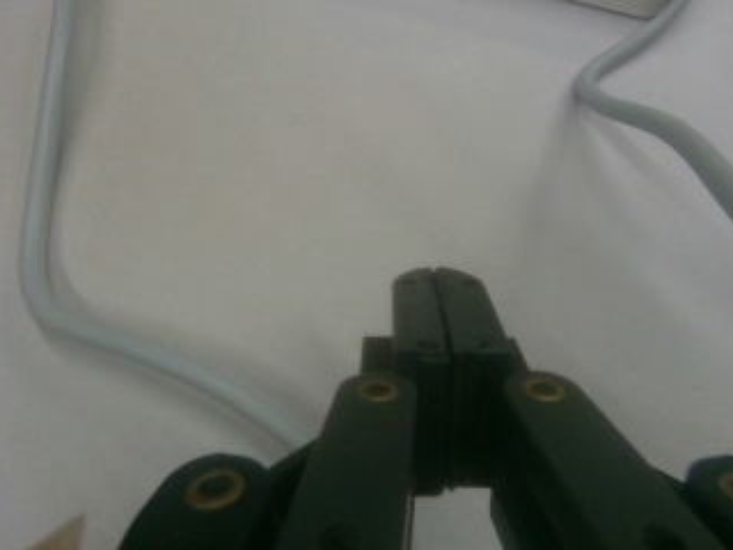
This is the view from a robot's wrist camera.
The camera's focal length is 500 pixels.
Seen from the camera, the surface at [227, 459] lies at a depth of 6.2 cm.
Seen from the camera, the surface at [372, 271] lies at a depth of 16.7 cm.
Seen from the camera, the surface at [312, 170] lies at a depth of 18.1 cm.
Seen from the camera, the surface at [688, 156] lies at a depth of 12.8 cm.
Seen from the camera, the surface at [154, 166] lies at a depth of 17.9 cm.
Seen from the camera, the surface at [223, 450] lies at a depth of 14.3 cm.
